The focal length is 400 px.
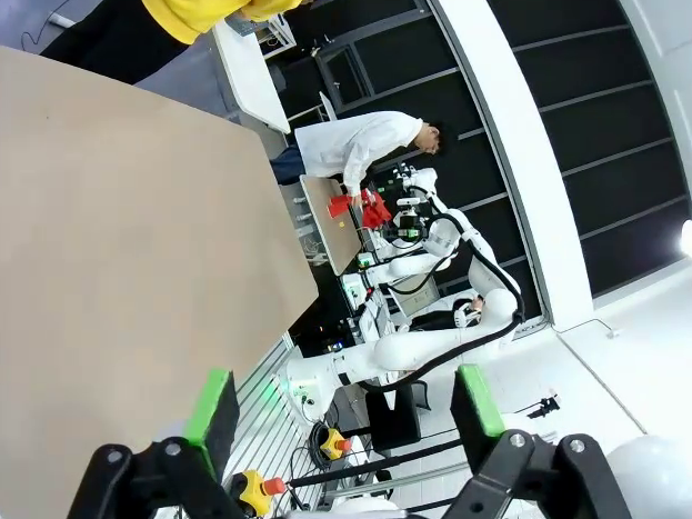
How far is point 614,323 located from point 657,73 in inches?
119.51

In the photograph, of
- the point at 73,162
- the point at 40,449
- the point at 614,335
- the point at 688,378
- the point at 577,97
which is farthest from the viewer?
the point at 577,97

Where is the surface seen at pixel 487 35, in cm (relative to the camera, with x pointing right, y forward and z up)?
(155.3, 379.6, 248.6)

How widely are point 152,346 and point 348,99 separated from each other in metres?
4.355

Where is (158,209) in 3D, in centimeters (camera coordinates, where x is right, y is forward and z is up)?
(-31.6, 62.6, 8.5)

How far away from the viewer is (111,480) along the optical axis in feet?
0.247

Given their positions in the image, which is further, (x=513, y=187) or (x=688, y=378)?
(x=513, y=187)

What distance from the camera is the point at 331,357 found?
3.874ft

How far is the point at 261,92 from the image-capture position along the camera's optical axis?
5.229 ft

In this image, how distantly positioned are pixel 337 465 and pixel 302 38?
14.775 feet

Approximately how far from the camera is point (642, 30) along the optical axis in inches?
128.08

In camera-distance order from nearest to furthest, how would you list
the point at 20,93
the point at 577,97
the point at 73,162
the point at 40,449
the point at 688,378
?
the point at 40,449 < the point at 20,93 < the point at 73,162 < the point at 688,378 < the point at 577,97

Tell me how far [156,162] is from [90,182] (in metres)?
0.191

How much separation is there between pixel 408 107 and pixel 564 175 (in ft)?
6.348

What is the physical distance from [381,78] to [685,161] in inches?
153.11

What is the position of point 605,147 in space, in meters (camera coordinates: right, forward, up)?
(2.996, 3.859, 1.307)

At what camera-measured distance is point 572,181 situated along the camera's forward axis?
401.6 cm

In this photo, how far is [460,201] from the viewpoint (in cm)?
437.2

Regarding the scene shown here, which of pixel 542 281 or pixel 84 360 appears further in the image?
pixel 542 281

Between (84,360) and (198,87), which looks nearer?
(84,360)

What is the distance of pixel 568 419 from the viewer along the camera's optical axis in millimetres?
2821

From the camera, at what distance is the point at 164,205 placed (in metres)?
0.647

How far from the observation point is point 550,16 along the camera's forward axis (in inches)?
142.68
